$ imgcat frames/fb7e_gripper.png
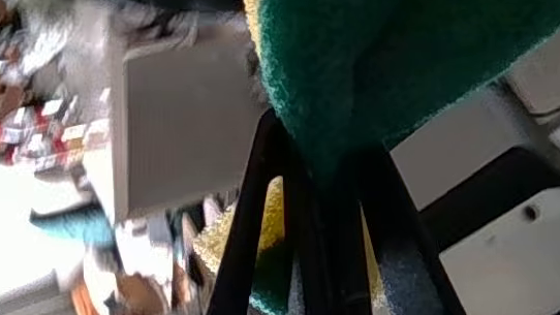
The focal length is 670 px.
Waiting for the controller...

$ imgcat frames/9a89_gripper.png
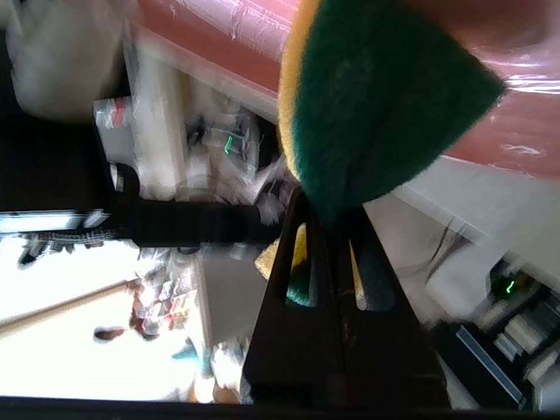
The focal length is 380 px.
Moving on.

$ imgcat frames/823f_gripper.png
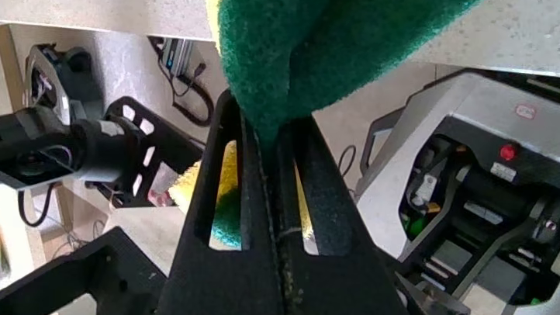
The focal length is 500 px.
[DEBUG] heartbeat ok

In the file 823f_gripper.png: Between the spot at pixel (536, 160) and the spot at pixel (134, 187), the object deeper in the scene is the spot at pixel (536, 160).
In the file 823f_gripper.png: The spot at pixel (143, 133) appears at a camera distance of 0.69 m.
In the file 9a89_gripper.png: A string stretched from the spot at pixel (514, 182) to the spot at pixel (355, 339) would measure 0.24 m.
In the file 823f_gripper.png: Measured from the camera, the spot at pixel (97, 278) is 0.34 m away.
